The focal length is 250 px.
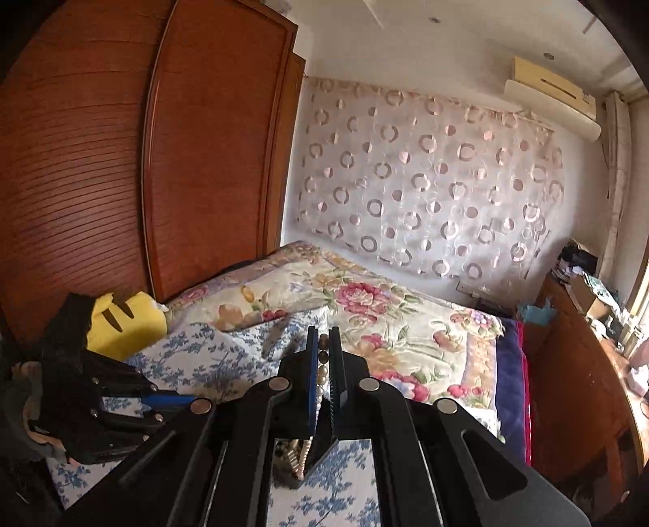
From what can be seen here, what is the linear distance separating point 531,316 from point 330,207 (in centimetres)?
188.8

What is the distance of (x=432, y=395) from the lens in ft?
2.324

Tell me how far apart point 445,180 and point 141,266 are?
2.011 metres

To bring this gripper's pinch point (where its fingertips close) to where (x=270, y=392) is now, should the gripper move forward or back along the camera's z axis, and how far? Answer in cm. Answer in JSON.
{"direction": "back", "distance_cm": 5.5}

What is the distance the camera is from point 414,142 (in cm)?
167.5

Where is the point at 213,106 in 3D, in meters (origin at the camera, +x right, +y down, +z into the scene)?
(-0.461, -0.706, 0.808)

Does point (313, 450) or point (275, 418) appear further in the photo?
point (313, 450)

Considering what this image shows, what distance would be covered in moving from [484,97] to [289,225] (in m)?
2.189

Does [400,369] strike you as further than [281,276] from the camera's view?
No

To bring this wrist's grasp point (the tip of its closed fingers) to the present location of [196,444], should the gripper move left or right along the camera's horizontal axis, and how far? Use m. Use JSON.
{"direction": "left", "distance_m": 0.036}

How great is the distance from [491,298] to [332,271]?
1407 millimetres

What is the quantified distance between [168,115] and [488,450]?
1073 millimetres

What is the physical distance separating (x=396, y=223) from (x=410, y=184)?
353 mm

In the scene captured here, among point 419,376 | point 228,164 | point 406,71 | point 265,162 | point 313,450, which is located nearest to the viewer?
point 313,450

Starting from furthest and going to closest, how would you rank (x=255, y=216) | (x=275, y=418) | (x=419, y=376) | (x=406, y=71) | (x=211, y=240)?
(x=406, y=71) > (x=255, y=216) > (x=211, y=240) > (x=419, y=376) > (x=275, y=418)

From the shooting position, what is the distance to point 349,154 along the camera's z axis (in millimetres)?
1958

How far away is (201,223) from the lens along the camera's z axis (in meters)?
1.029

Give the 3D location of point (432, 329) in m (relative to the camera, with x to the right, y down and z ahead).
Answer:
(0.508, 0.262, 1.065)

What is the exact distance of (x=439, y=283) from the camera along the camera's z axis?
197.3 centimetres

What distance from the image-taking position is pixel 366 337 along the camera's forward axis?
0.964m

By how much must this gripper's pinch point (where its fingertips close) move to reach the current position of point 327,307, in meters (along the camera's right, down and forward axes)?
(0.016, 0.110, 0.958)

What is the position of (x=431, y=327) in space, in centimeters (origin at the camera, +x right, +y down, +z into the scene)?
(50.6, 25.4, 107.6)

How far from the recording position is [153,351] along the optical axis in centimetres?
39.6

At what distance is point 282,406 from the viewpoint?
0.239ft

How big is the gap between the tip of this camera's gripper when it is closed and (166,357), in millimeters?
421

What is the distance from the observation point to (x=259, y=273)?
3.868ft
